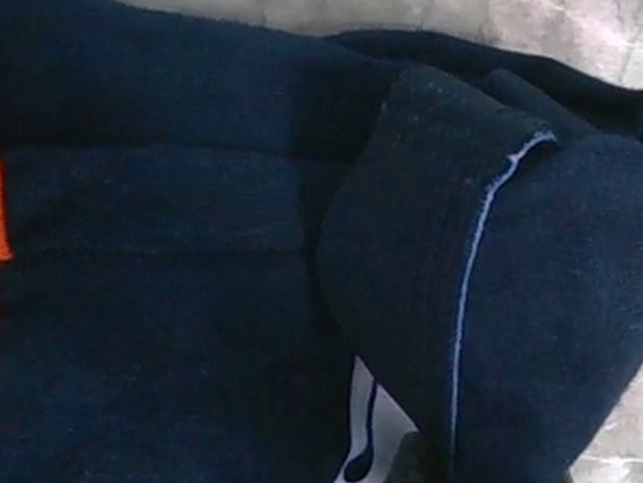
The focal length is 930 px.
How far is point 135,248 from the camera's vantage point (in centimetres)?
12.7

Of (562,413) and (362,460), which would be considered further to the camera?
(362,460)

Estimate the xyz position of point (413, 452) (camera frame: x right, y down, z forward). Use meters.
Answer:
(0.013, 0.029, 0.126)

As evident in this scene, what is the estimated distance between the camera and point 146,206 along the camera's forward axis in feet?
0.411

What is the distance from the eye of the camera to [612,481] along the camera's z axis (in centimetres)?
16.8

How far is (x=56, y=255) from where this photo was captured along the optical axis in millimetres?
126

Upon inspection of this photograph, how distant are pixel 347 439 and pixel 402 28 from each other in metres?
0.063

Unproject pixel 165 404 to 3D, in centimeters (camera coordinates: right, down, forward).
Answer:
(-2.1, 2.3, 13.5)

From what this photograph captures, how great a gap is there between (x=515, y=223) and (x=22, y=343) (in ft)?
0.216

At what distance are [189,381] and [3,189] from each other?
0.115 feet

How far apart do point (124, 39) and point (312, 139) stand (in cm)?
2.5

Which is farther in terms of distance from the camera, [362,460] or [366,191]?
[362,460]

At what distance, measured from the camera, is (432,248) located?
4.13 inches

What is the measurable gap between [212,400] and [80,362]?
0.018 meters

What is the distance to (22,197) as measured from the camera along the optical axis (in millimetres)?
119

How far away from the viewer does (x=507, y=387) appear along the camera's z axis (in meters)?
0.105

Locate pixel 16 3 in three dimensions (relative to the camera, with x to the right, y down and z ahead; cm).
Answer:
(-3.4, -2.7, 12.0)

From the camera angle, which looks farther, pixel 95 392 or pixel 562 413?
pixel 95 392

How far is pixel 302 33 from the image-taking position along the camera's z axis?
143 mm

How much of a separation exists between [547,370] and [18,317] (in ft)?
0.220

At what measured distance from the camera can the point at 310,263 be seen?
134mm
